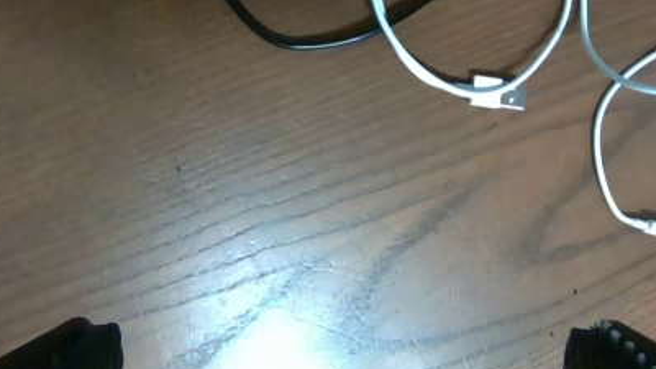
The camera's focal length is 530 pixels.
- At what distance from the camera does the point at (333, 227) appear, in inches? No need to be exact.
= 10
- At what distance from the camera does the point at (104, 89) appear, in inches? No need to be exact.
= 8
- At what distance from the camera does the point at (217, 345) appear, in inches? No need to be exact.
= 10
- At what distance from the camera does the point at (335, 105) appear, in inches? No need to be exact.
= 9
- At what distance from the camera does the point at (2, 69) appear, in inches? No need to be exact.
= 8
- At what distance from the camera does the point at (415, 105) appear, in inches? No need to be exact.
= 9
